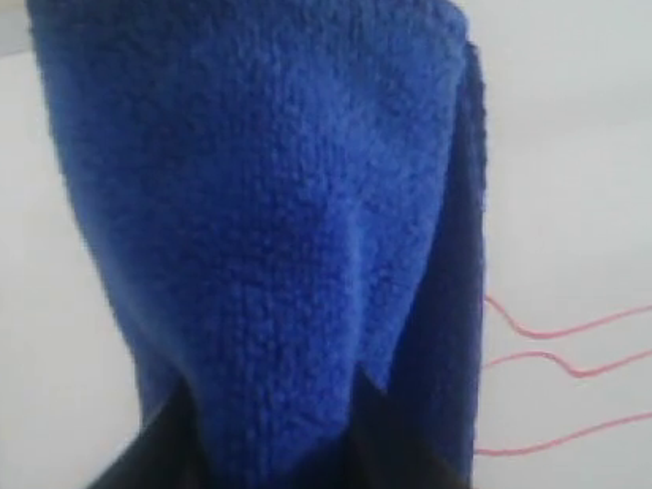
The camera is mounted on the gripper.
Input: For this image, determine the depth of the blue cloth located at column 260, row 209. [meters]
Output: 0.098 meters
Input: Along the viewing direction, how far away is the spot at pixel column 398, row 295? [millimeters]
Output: 118 millimeters
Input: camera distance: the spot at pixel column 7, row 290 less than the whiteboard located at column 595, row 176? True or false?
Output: true
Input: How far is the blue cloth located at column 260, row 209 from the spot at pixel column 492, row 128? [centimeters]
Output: 25.0 centimeters
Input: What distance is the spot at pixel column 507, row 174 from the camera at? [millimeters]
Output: 333 millimeters
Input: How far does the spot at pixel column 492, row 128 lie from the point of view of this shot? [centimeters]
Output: 33.2 centimeters
